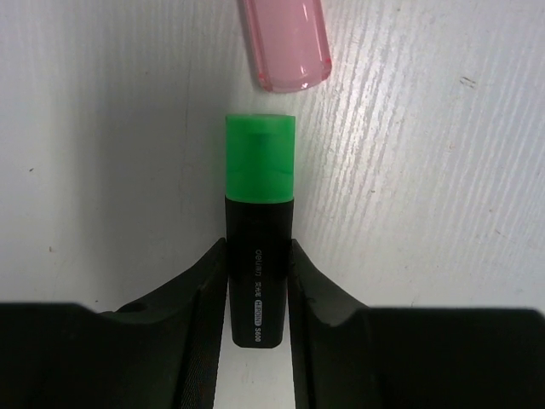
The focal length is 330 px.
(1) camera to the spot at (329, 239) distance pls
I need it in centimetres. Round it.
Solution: 15 cm
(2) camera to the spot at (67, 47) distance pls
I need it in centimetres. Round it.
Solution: 12 cm
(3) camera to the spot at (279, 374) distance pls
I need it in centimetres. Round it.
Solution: 17 cm
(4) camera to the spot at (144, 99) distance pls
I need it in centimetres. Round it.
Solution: 13 cm
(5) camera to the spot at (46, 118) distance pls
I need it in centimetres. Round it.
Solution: 13 cm
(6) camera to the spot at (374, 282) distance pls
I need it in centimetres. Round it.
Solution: 16 cm
